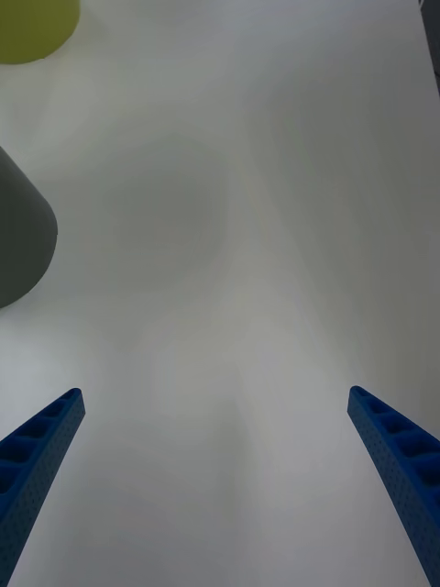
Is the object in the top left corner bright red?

No, it's yellow-green

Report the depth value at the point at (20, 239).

33.7 centimetres

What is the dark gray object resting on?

A plain whitish surface

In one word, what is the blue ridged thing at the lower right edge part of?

Gripper

